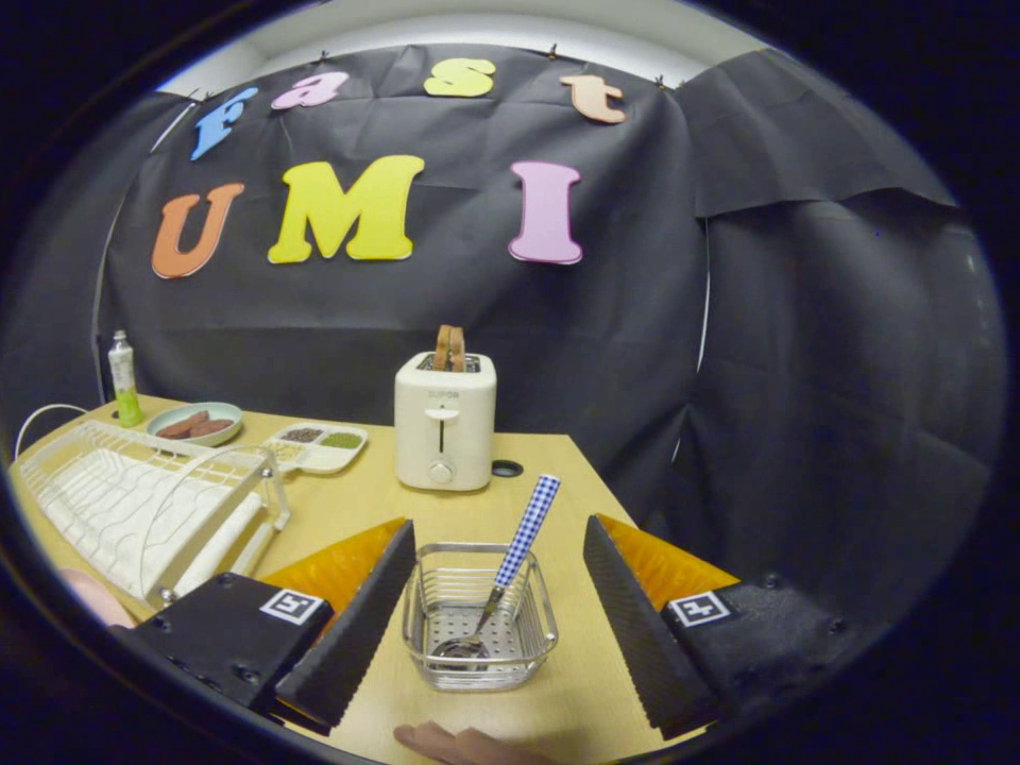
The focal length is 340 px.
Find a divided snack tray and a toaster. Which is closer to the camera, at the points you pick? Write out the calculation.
Divided snack tray: pixel (313, 447), depth: about 46.2 cm
Toaster: pixel (441, 400), depth: about 38.0 cm
Comparison: 38.0 < 46.2
Closer: toaster
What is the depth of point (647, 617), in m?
0.066
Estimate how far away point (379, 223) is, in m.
0.627
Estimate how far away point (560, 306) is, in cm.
73.4
